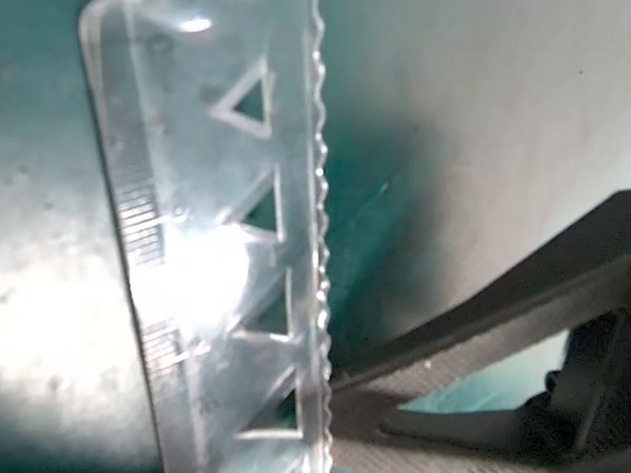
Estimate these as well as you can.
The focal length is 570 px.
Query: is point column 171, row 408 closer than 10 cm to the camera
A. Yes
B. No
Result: A
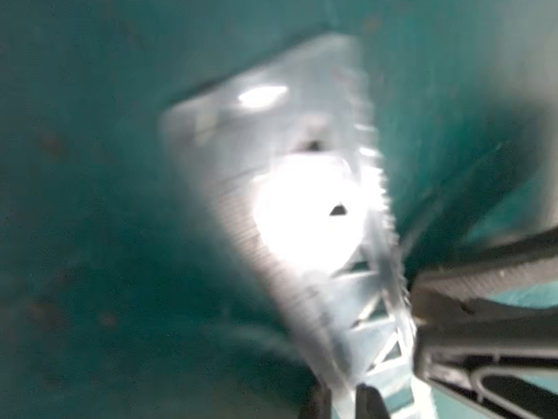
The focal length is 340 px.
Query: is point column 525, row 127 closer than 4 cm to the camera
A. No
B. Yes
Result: A
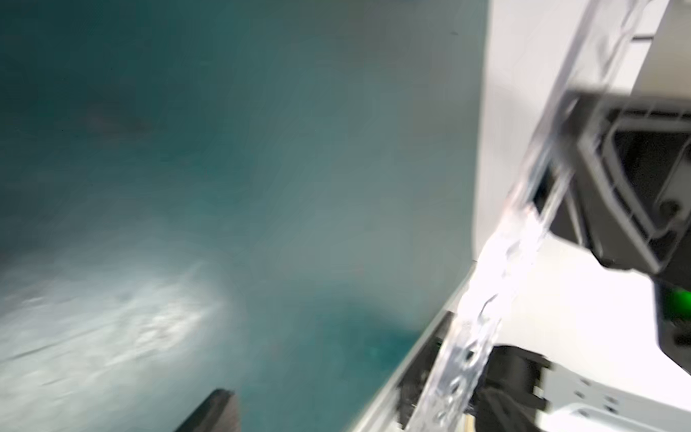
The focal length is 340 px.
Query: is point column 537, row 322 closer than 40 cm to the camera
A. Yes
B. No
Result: B
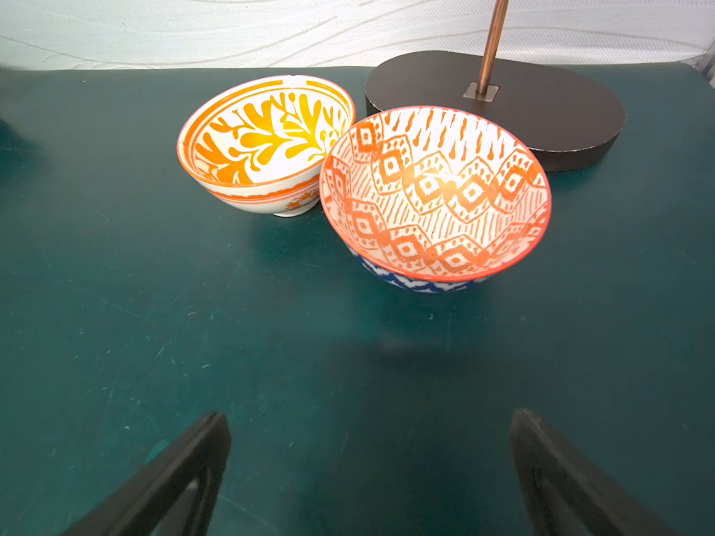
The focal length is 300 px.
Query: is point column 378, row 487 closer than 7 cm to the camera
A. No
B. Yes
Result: A
